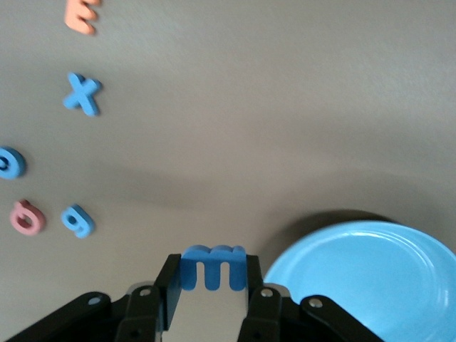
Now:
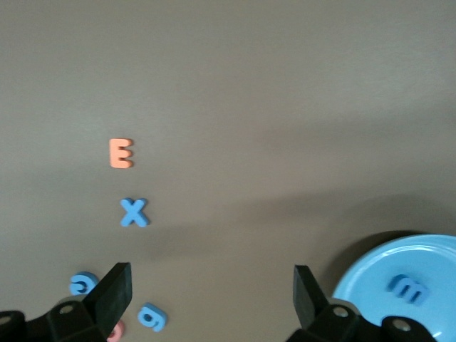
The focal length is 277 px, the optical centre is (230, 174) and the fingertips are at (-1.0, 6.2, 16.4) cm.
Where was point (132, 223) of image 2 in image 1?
[77, 107]
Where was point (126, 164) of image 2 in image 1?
[86, 28]
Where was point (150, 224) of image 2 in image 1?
[99, 116]
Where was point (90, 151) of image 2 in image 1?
out of view
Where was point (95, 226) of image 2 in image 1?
[32, 96]
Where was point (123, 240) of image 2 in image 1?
[63, 125]
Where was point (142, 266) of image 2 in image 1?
[80, 162]
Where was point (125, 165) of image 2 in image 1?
[85, 29]
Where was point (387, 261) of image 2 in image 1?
[337, 243]
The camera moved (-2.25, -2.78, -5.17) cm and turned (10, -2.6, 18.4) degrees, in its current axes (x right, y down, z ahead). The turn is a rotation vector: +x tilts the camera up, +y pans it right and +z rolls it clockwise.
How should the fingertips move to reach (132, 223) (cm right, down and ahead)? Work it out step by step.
Same point in image 1: (77, 107)
Lens distortion: small
With the camera's turn undone = (77, 107) rotated by (-10, 2.6, -18.4) degrees = (89, 204)
Shift in x = 89 - 132 = -43 px
Pixels from centre = 89 - 230 = -141 px
Depth = (focal length * move right - pixels from centre * move ahead) / shift = (277 * (-2.25) - (-141) * (-5.17)) / (-43) = (-623.25 - 728.97) / (-43) = -1352.22 / (-43) = 31.4 cm
Right of the camera = (x - centre x) * depth / focal length = (132 - 230) * 31.4 / 277 = -11.1 cm
Down from the camera = (y - centre y) * depth / focal length = (223 - 174) * 31.4 / 277 = 5.6 cm
Offset = (right, down, depth) - fingertips = (-11.1, 5.6, 31.4) - (-1.0, 6.2, 16.4) = (-10.1, -0.6, 15.0) cm
Would the fingertips close on that exact spot? no
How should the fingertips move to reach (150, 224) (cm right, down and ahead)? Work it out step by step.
Same point in image 1: (99, 116)
Lens distortion: small
With the camera's turn undone = (99, 116) rotated by (-10, 2.6, -18.4) degrees = (111, 206)
Shift in x = 111 - 150 = -39 px
Pixels from centre = 111 - 230 = -119 px
Depth = (focal length * move right - pixels from centre * move ahead) / shift = (277 * (-2.25) - (-119) * (-5.17)) / (-39) = (-623.25 - 615.23) / (-39) = -1238.48 / (-39) = 31.8 cm
Right of the camera: about -9.2 cm
Down from the camera: about 5.9 cm
Offset = (right, down, depth) - fingertips = (-9.2, 5.9, 31.8) - (-1.0, 6.2, 16.4) = (-8.2, -0.3, 15.4) cm
Would the fingertips close on that exact spot? no
